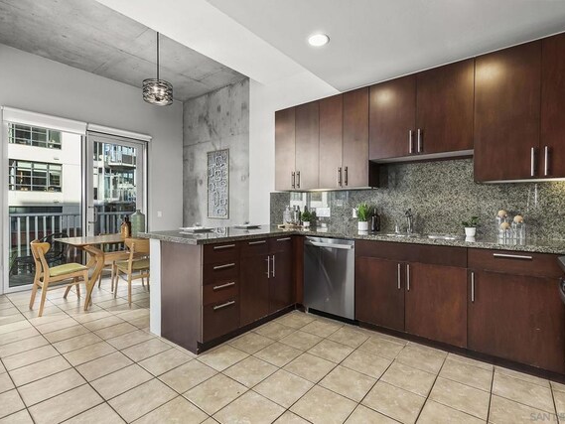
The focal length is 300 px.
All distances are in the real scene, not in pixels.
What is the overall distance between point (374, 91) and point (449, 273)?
190 centimetres

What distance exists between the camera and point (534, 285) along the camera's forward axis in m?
2.04

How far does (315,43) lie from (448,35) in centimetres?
102

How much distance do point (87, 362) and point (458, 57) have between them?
3.89m

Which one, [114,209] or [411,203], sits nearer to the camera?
[411,203]

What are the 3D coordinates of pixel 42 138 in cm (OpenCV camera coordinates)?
(-342, -105, 446)

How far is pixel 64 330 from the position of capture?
2.94m

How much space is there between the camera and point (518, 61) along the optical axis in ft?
7.52

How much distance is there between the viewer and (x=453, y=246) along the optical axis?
2.36 meters

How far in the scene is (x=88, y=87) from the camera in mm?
4761

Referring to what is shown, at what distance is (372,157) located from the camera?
3.09 m

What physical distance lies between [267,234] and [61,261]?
3.74 metres

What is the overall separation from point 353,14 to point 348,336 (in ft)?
8.55

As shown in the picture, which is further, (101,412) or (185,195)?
(185,195)

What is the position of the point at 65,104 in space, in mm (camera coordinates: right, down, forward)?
(-3157, -1558, 4533)

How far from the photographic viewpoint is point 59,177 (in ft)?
15.3

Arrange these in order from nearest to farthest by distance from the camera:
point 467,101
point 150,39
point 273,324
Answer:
point 467,101 → point 273,324 → point 150,39

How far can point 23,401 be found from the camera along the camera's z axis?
1.88 meters

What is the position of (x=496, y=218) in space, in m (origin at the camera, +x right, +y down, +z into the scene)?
(1.91, 0.06, 2.66)

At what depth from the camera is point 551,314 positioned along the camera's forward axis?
1.98 meters

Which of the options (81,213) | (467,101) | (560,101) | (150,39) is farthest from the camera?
(81,213)

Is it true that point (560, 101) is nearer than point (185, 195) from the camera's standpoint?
Yes

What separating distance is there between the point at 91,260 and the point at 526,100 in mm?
4673
